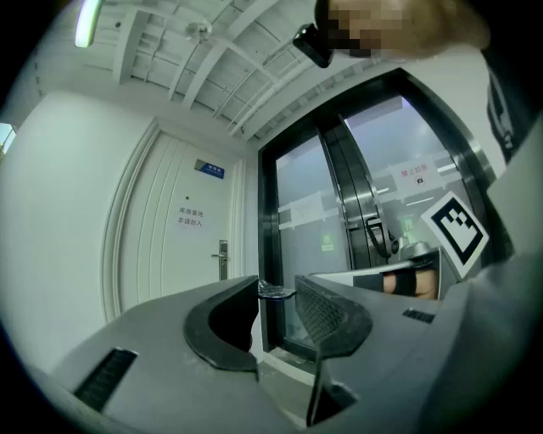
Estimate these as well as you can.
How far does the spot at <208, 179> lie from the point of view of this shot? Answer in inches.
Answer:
Around 41.5in
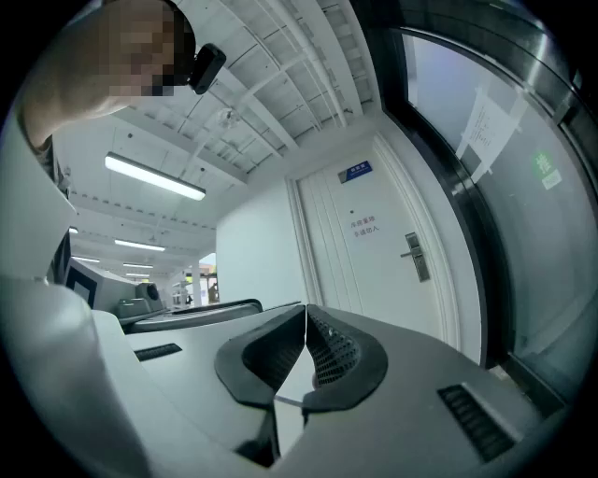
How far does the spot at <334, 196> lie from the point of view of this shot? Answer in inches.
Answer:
Around 45.3in
